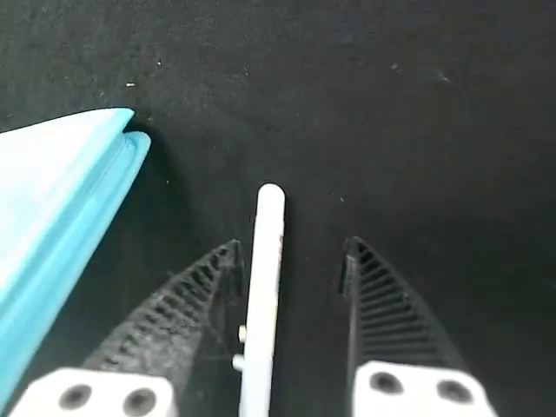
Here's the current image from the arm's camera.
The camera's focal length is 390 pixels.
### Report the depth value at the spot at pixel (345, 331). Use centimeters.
Close to 17.1 cm.

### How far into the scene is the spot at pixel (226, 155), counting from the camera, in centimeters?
That's 20.0 cm.

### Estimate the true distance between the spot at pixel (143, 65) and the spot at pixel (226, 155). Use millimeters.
~75 mm

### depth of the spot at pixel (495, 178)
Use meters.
Maybe 0.165 m.

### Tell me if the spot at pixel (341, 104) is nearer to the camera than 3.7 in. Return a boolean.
false

